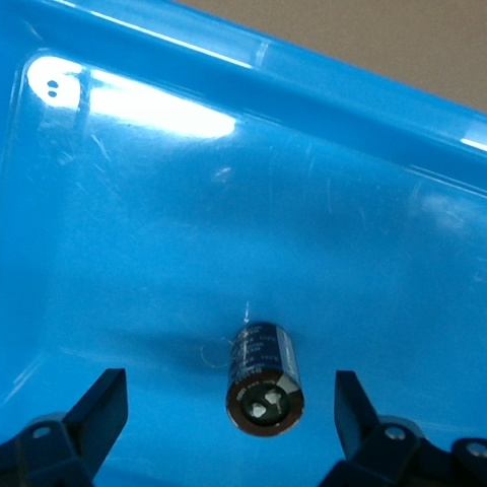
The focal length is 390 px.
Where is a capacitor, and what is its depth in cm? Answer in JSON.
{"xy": [266, 377], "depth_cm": 14.8}
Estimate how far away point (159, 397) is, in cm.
19.4
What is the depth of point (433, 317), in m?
0.185
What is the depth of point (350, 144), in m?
0.164
